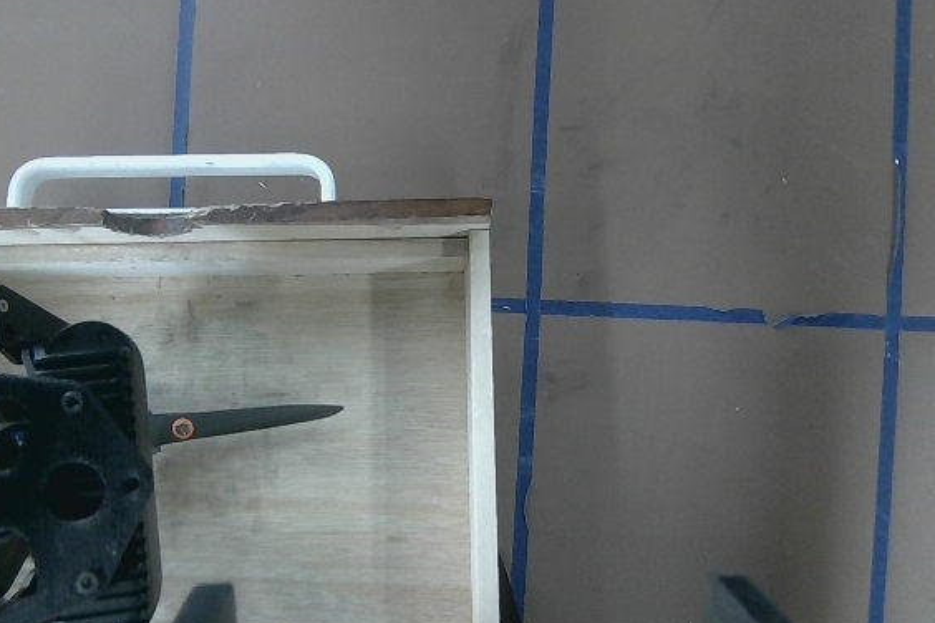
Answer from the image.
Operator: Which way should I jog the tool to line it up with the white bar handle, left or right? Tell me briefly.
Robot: Left, as far as I can tell.
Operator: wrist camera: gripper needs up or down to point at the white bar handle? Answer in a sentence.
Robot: Nudge it up.
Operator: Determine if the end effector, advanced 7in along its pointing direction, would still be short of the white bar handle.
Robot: yes
